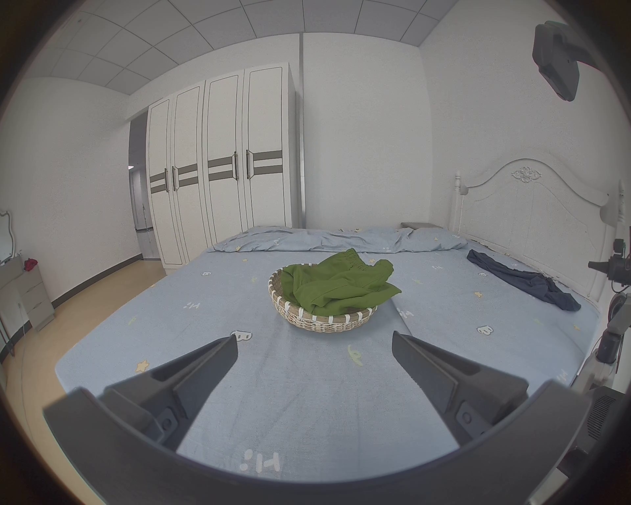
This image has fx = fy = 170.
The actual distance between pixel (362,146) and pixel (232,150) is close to 1328 millimetres.
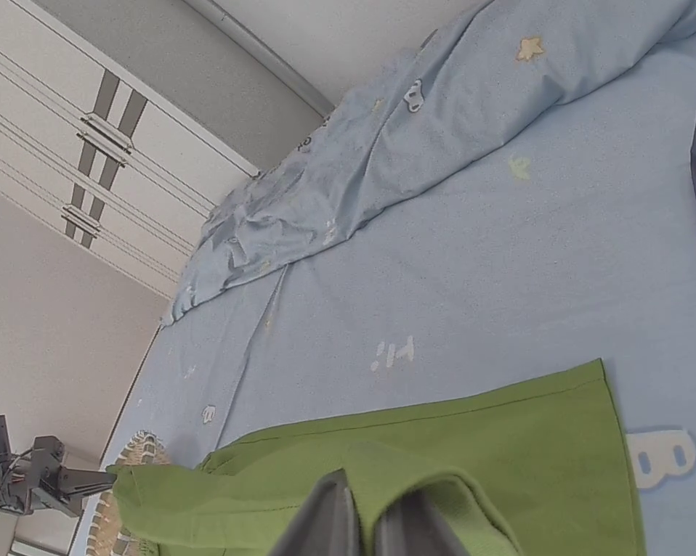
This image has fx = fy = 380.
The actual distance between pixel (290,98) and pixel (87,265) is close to 1907 millimetres.
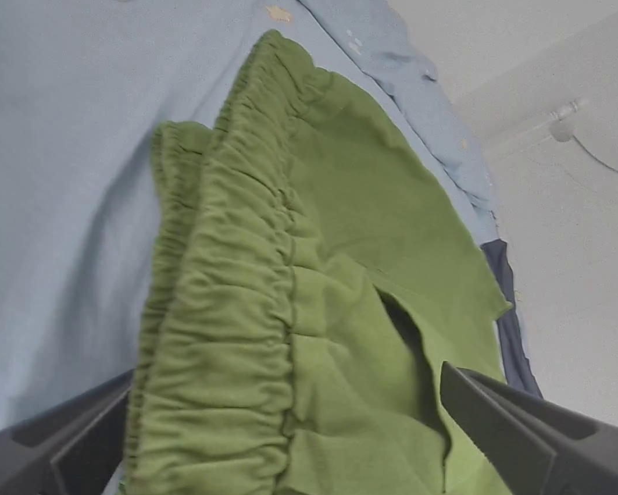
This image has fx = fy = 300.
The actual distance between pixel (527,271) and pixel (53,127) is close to 1173 millimetres.
